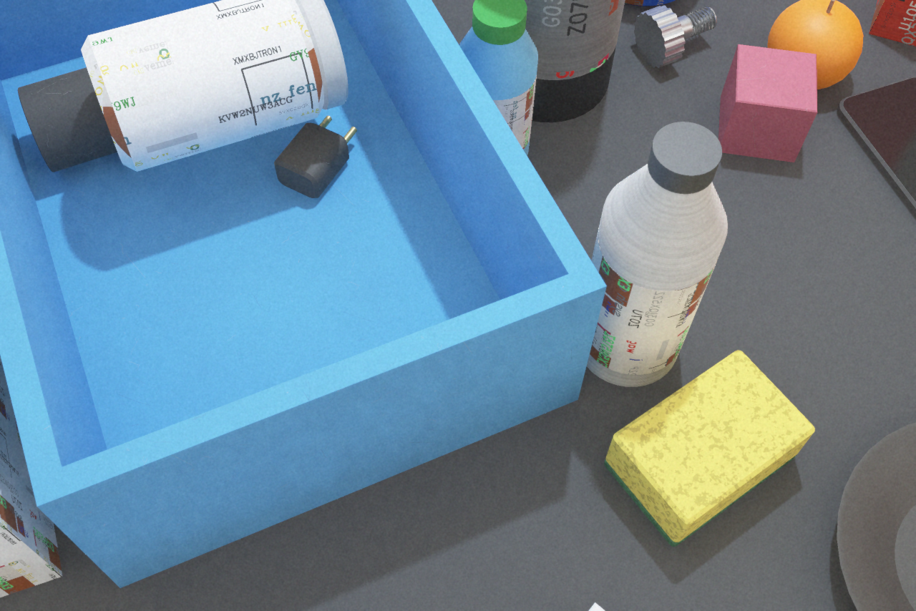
Give the 3D distance separating pixel (x=894, y=558) and the jar seen at (x=215, y=76). Report lengths in millimeters. Just the number.
=> 438
Am I right that the plug seen at (x=313, y=158) is closer to the camera than the bottle seen at (x=657, y=255), or not? Answer yes or no.
=> no
How far is the sponge seen at (x=706, y=446) from where the picture was taken (millimeters)? Just the number.
=> 510
What is the true 3D distance from the bottle seen at (x=657, y=255) to the sponge seen at (x=706, y=446) (millimeters)? Just the number.
=> 111
